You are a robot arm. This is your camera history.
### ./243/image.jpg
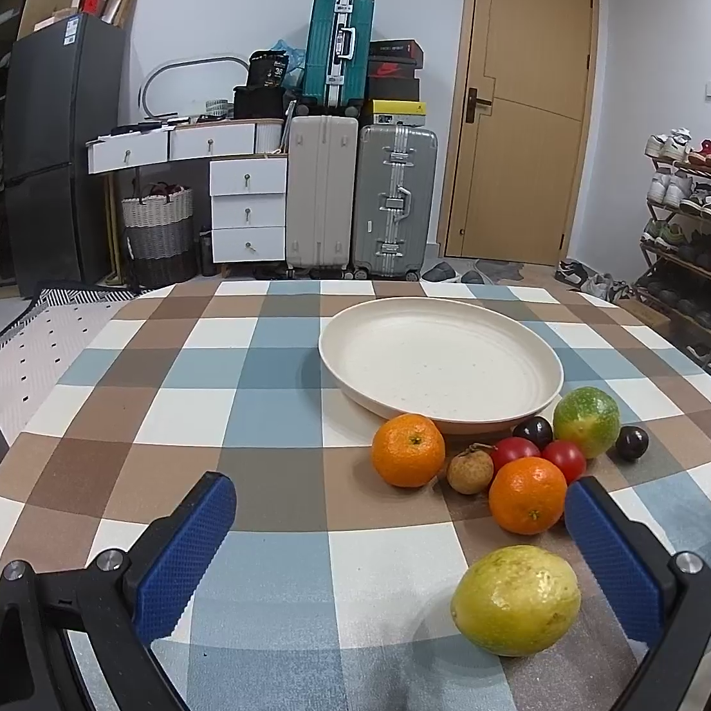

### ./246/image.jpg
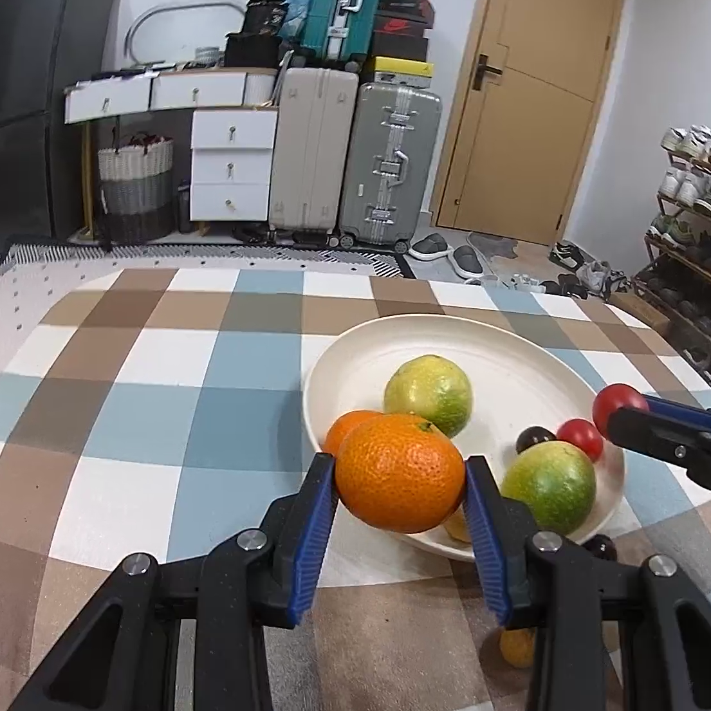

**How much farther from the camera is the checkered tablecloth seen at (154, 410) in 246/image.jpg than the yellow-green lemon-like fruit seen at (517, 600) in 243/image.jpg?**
8.5 cm

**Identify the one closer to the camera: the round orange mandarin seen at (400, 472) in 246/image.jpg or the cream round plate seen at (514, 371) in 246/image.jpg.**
the round orange mandarin

